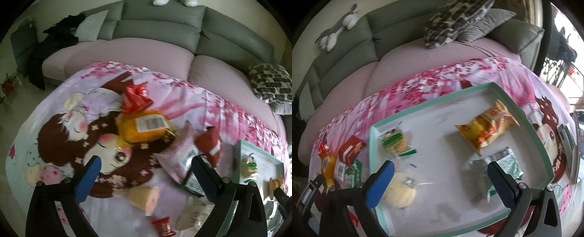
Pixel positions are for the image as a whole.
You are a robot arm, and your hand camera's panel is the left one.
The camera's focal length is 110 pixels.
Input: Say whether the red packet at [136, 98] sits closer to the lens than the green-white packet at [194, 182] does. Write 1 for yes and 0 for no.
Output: 0
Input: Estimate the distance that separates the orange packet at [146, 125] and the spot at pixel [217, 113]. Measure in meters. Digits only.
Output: 0.212
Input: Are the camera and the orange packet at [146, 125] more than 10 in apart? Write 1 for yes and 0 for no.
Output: 0
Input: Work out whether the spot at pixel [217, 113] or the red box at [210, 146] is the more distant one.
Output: spot at pixel [217, 113]
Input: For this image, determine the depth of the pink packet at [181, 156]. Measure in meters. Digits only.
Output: 0.153
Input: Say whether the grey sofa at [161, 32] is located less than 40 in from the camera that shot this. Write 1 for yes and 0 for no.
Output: 1
